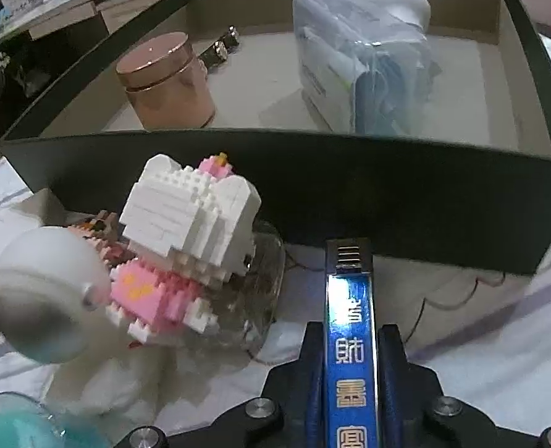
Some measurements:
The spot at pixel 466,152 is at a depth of 8.8 centimetres.
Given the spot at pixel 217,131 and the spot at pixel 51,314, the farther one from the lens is the spot at pixel 217,131.
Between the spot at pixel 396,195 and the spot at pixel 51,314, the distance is 10.9 centimetres.
